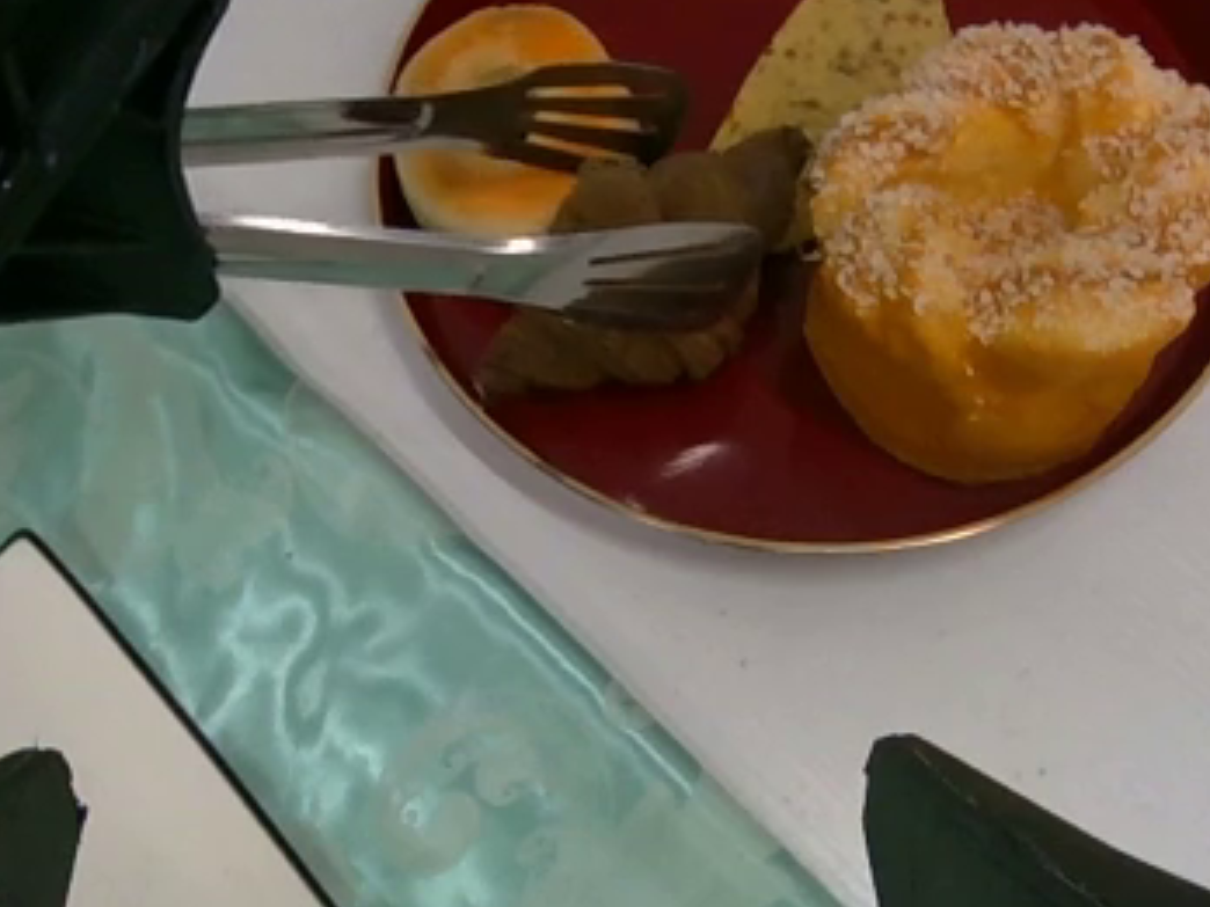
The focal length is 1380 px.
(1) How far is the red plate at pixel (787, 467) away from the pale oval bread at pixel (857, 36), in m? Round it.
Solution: 0.15 m
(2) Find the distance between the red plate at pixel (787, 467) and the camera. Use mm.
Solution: 446 mm
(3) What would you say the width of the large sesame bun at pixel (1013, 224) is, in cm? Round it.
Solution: 11 cm
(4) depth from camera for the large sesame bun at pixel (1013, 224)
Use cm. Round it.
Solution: 40 cm
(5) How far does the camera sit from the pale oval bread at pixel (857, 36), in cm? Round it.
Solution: 45 cm
